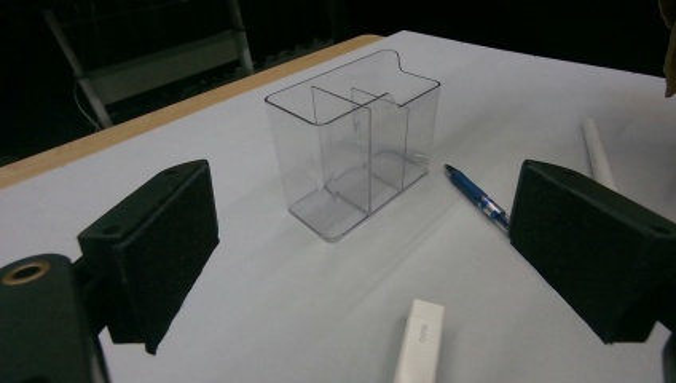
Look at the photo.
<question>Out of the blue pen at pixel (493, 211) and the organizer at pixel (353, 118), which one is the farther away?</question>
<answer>blue pen</answer>
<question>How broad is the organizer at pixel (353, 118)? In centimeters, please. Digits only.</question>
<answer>13.5</answer>
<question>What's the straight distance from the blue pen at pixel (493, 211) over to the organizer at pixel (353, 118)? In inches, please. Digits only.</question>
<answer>5.4</answer>
